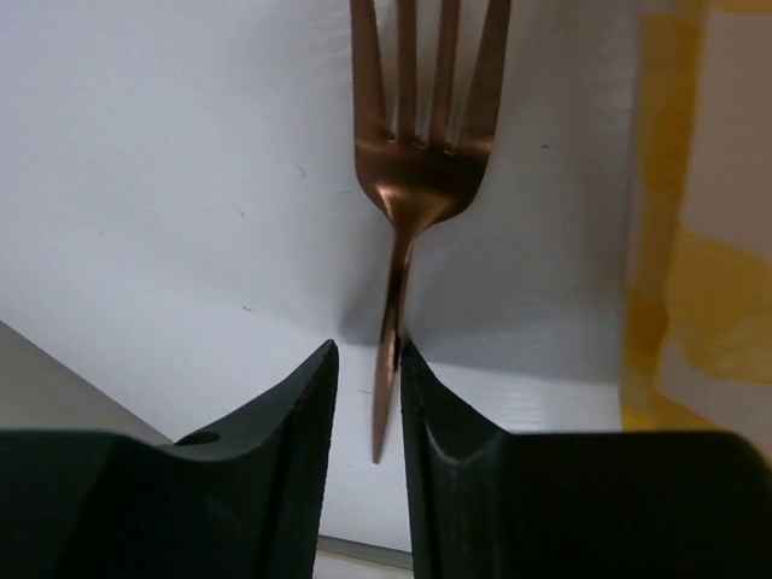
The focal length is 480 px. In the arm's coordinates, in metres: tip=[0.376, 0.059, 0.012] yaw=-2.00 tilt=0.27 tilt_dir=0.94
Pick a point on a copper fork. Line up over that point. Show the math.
Copper fork: at (422, 181)
Going straight down, the gripper lands at: (368, 343)
Error right in the picture: about 0.015 m
Error up in the picture: about 0.066 m
Picture right, in the arm's axes = (cos(yaw), sin(yaw)) = (cos(-2.00), sin(-2.00)) = (-0.416, -0.909)
Picture up, in the arm's axes = (-sin(yaw), cos(yaw)) = (0.909, -0.416)
Move = error right * picture right + error up * picture up = 0.015 * (-0.416, -0.909) + 0.066 * (0.909, -0.416) = (0.054, -0.041) m
New position = tip + move = (0.376, 0.059) + (0.054, -0.041) = (0.430, 0.018) m
Length of the move = sqrt(0.054^2 + (-0.041)^2) = 0.068 m
Already lined up (within 0.02 m)? 0.068 >= 0.02, so no
